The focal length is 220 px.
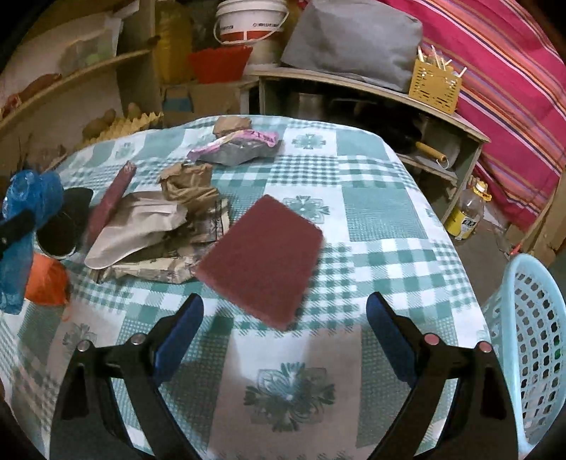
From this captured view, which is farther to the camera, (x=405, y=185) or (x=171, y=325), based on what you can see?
(x=405, y=185)

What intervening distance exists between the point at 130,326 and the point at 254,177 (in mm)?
188

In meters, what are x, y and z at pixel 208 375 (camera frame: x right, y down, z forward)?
(-0.044, 0.083, 0.100)

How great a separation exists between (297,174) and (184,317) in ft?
0.634

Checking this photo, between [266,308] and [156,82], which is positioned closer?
[266,308]

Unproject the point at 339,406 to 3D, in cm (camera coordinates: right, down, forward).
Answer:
(3.1, 9.6, 8.9)

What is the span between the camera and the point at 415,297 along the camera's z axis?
0.135 meters

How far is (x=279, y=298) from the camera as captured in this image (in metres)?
0.127

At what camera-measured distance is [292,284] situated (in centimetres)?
13.4

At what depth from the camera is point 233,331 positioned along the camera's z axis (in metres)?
0.122

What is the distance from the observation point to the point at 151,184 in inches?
8.79

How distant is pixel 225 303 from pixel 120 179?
0.128m

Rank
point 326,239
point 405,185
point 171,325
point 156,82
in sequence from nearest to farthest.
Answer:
1. point 171,325
2. point 326,239
3. point 405,185
4. point 156,82

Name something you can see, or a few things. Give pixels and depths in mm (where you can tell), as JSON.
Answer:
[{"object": "light blue basket", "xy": [531, 347]}, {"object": "beige pouch", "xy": [134, 226], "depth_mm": 126}, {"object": "bottle", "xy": [467, 212], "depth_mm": 726}, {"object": "pink wrapper", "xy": [241, 145], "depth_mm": 227}]

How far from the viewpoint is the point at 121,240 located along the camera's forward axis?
120mm

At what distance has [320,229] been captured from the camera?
182mm

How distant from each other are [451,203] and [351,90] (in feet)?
1.787

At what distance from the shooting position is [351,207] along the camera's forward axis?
0.661ft
